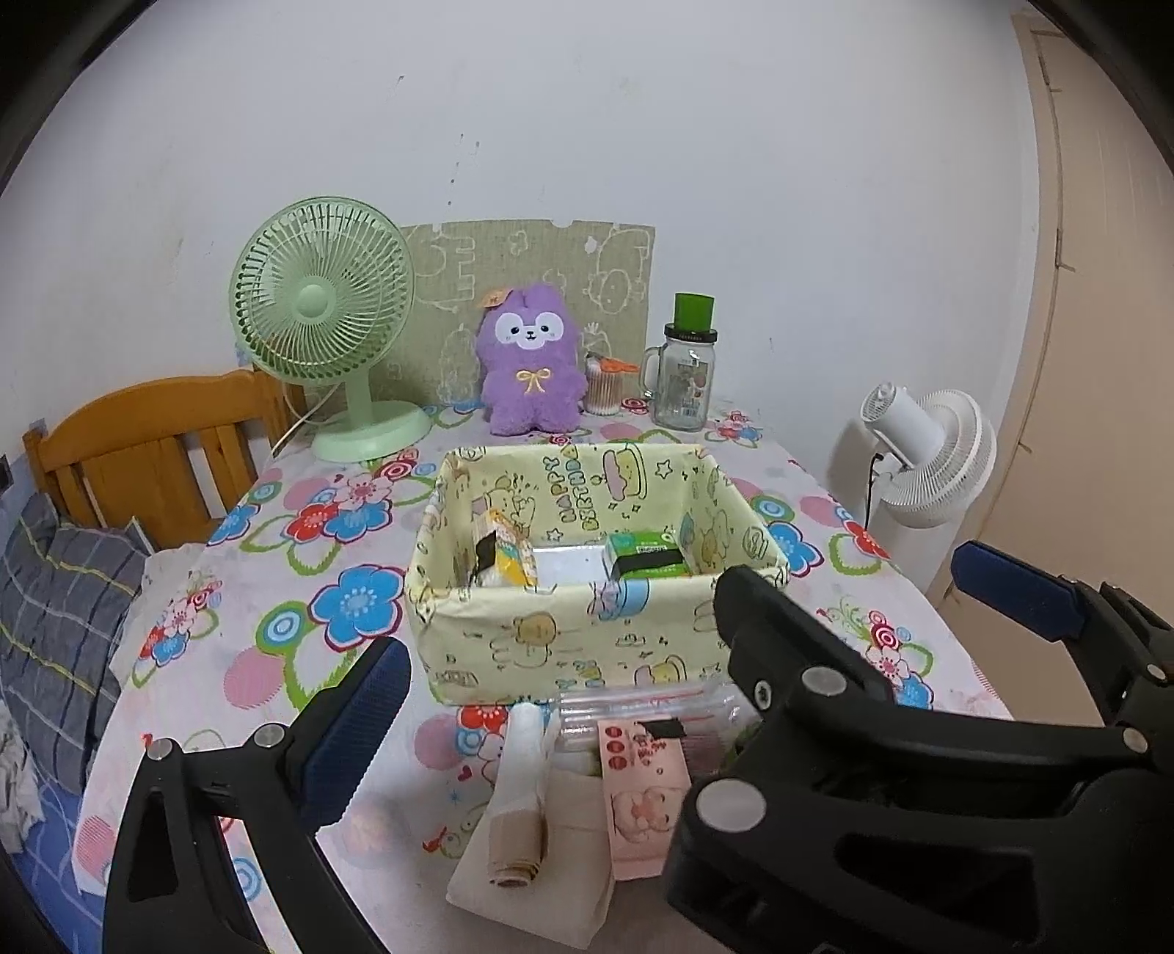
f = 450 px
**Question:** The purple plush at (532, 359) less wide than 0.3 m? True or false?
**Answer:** true

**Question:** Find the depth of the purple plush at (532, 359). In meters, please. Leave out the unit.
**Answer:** 0.541

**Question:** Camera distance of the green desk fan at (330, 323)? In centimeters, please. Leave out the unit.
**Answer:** 37.4

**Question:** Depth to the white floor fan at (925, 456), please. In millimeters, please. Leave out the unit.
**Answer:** 636

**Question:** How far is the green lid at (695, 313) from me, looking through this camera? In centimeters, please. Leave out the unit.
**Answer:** 52.4

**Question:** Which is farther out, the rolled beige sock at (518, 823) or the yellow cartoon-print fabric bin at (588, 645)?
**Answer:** yellow cartoon-print fabric bin

